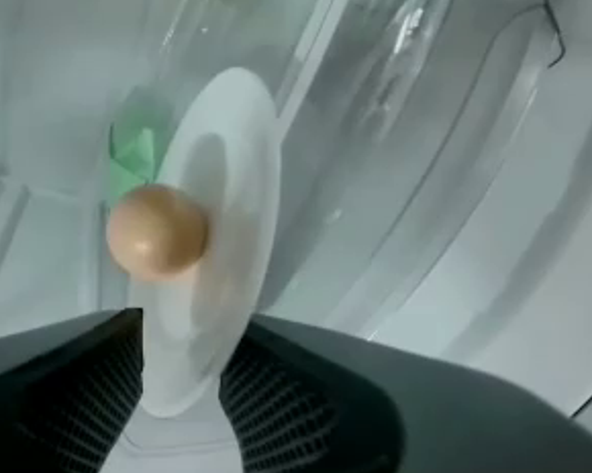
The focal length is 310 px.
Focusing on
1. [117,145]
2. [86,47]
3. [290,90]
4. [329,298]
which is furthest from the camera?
[86,47]

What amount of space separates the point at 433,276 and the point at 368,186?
0.297 ft

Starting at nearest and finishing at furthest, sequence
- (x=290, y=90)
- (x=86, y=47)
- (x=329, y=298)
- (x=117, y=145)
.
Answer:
1. (x=290, y=90)
2. (x=329, y=298)
3. (x=117, y=145)
4. (x=86, y=47)

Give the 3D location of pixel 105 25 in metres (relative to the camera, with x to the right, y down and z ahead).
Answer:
(-0.195, -0.231, 0.239)

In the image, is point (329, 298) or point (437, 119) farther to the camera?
point (329, 298)

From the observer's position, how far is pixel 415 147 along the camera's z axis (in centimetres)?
15.1

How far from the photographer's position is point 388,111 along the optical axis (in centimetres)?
13.5

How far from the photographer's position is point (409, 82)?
0.428 feet

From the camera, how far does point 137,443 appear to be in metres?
0.179

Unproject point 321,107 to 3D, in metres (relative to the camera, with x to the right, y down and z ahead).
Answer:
(0.013, -0.052, 0.124)

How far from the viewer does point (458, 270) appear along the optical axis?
0.658 feet

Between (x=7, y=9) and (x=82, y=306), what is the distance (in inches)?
13.23

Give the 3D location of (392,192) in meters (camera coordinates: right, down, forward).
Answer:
(0.049, -0.021, 0.161)

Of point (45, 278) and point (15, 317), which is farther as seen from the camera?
point (45, 278)

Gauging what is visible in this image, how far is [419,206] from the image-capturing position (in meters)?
0.168

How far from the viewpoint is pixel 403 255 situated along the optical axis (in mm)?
181

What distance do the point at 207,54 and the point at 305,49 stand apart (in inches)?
5.99

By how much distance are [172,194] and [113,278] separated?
21.9 cm

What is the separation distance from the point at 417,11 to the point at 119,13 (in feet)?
1.014

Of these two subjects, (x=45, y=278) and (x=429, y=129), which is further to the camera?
(x=45, y=278)

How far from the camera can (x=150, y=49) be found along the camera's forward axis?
27.0 centimetres

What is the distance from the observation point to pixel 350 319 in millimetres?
194

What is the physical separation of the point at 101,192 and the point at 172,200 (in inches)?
12.56
